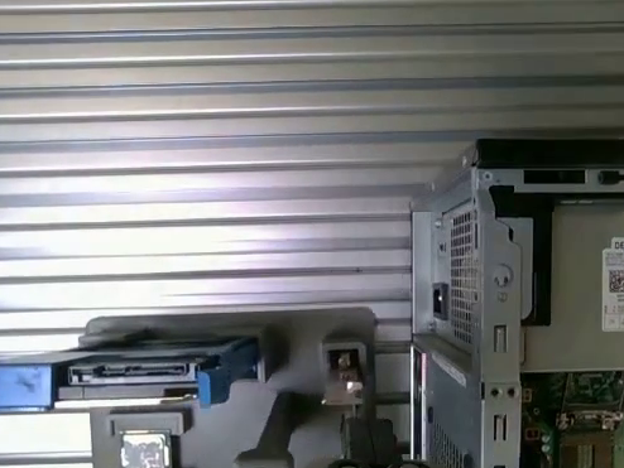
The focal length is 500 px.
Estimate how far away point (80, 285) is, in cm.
37.7
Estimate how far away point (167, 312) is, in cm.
38.0
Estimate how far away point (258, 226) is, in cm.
37.6
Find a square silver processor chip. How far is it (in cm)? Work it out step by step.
Pixel: (145, 449)
Edge pixels: (121, 455), (171, 455)
Apparent size = 171 − 121 = 50 px
Actual size ≈ 3.6 cm
Distance = focal length × actual size ÷ apparent size = 500 × 3.6 ÷ 50 = 36.0 cm
